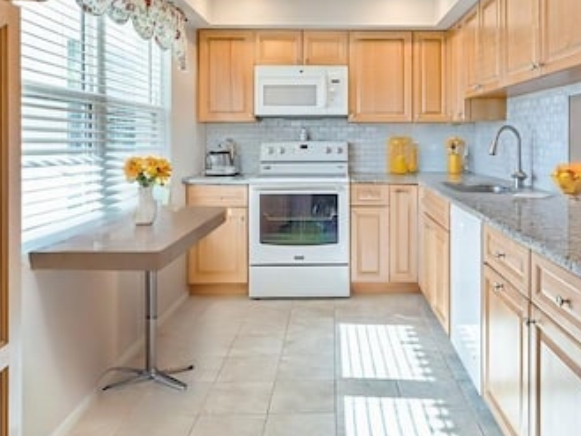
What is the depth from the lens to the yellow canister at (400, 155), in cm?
456.6
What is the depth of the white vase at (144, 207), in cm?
263.1
